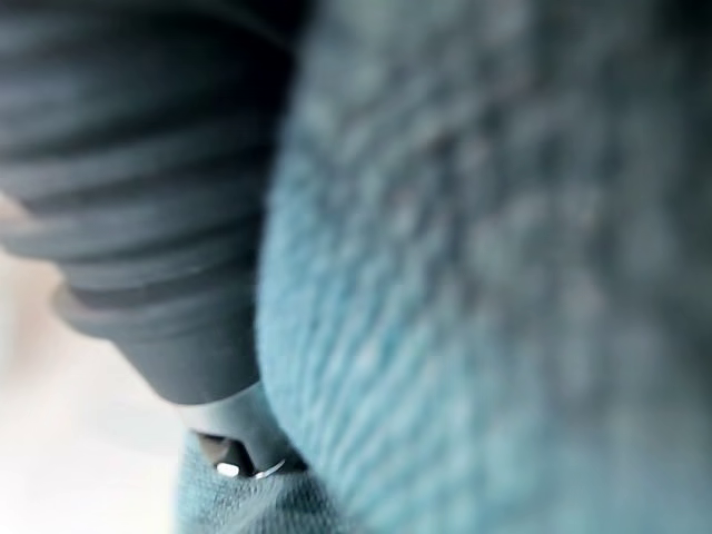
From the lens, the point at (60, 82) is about 7.6 cm away.
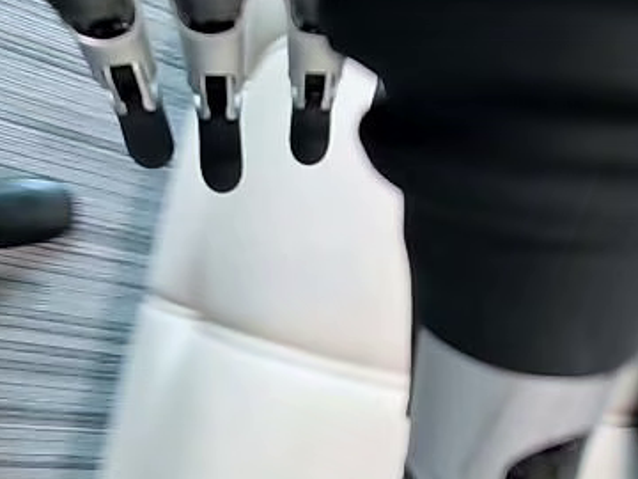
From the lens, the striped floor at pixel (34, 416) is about 52.4 cm away.
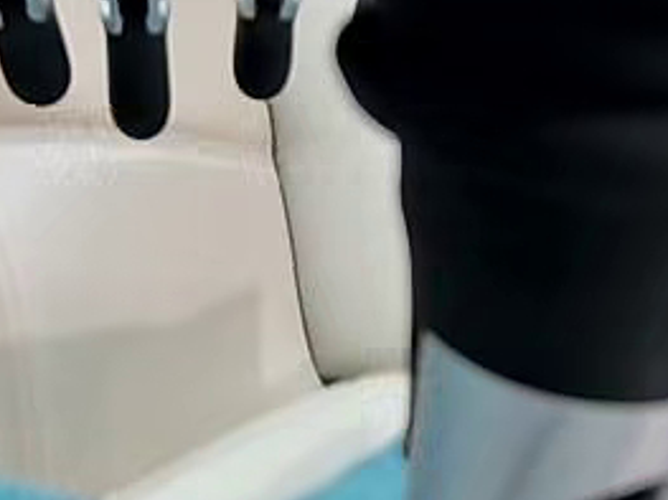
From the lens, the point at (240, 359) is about 46.8 cm away.
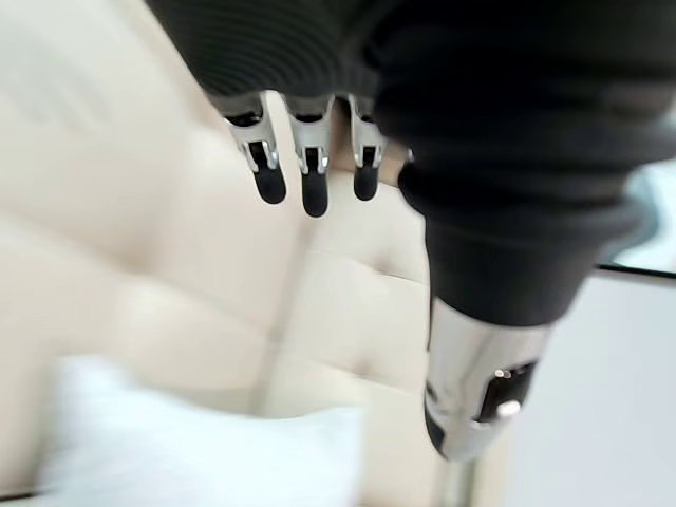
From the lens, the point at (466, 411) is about 10.2 cm away.
